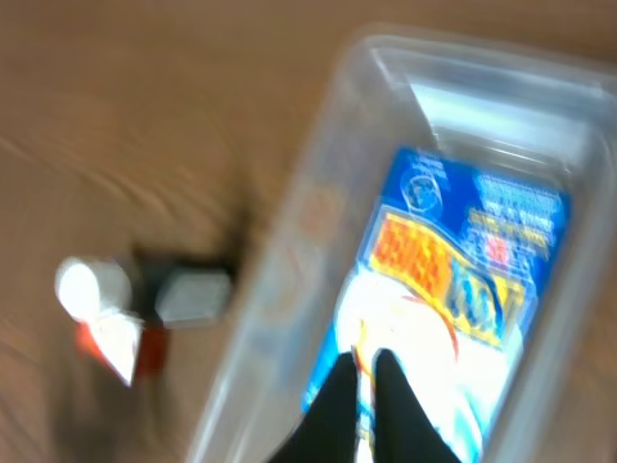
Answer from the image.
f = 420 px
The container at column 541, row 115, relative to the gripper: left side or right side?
right
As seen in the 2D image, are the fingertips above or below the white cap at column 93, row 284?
below
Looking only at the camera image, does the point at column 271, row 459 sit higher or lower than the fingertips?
lower
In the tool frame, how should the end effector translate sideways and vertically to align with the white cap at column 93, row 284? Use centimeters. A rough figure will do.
15 cm left and 5 cm down
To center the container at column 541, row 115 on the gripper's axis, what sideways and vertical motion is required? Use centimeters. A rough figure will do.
8 cm right and 4 cm up
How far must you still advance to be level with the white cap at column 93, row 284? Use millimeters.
118 mm
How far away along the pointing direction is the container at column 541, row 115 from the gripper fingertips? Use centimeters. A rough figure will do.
12 cm
